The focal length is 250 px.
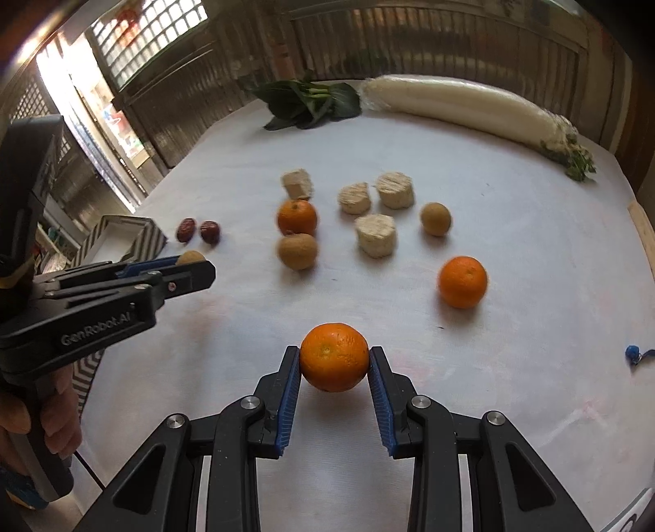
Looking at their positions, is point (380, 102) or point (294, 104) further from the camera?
point (294, 104)

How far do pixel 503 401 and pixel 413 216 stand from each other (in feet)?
0.490

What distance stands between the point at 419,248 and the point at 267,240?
12.2 cm

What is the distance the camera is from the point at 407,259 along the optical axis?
0.553 feet

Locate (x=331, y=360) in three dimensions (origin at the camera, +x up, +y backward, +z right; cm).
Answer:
(-3.0, -10.5, 0.1)

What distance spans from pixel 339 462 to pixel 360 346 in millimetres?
69

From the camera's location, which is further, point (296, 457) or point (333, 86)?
point (333, 86)

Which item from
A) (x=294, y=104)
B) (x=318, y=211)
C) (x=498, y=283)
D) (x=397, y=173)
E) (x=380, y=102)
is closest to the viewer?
(x=498, y=283)

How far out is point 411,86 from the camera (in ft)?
0.783

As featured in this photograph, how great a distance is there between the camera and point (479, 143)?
0.748ft

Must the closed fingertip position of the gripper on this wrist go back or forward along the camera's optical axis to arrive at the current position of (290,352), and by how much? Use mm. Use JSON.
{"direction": "back", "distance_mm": 19}

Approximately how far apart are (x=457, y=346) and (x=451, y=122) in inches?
11.94

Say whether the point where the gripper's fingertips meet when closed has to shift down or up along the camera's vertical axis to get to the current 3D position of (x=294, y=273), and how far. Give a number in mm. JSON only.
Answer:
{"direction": "up", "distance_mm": 49}

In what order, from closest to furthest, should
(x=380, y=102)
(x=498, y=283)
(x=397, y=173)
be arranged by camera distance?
(x=498, y=283) → (x=397, y=173) → (x=380, y=102)

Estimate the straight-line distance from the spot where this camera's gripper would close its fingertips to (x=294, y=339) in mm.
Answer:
36

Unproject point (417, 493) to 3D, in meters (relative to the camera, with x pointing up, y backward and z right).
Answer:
(-0.049, -0.043, 0.021)

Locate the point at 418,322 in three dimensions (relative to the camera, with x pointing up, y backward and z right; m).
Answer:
(-0.019, -0.145, 0.054)

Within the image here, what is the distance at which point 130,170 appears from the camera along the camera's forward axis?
1290mm

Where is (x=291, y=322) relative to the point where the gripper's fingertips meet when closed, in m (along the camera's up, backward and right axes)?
(0.016, -0.033, -0.026)

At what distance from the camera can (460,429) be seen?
6.5cm

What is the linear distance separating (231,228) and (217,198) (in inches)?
2.79

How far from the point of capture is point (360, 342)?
11.1 centimetres

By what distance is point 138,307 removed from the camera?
0.270 feet

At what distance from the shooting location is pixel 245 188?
0.258 meters

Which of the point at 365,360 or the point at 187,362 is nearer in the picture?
the point at 365,360

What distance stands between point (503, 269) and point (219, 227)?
0.786ft

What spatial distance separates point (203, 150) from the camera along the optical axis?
37.3cm
